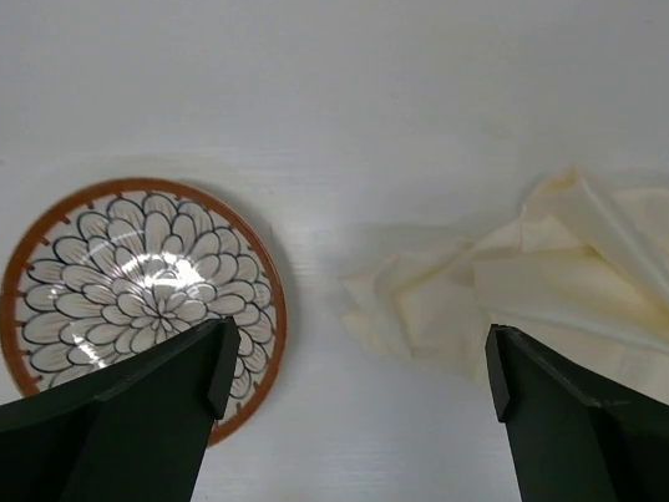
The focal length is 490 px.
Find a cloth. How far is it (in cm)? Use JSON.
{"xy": [629, 280], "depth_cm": 34.2}
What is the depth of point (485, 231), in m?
0.39
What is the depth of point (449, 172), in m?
0.38
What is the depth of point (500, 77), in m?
0.38
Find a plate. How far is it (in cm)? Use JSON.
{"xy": [131, 260], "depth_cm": 37.5}
